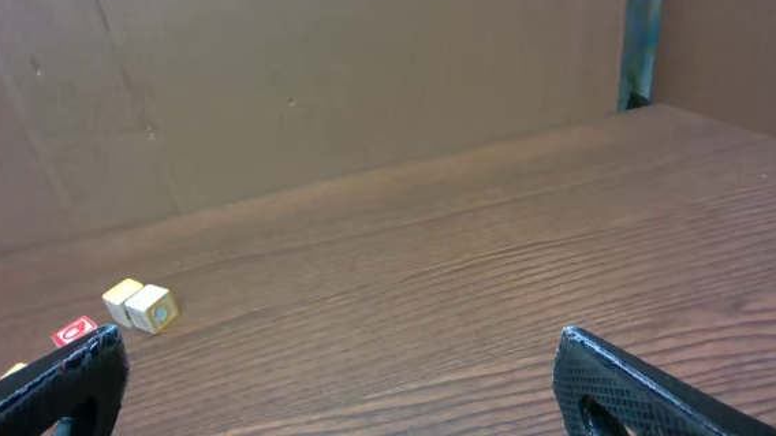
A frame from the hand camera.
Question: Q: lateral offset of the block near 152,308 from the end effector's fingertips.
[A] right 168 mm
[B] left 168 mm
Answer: B

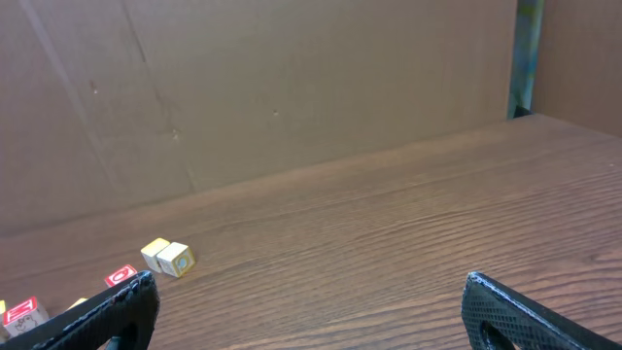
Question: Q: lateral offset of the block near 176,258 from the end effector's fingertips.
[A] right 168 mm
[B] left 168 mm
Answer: B

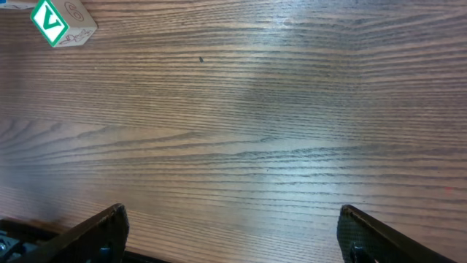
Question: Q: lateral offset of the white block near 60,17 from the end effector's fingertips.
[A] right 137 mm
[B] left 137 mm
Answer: B

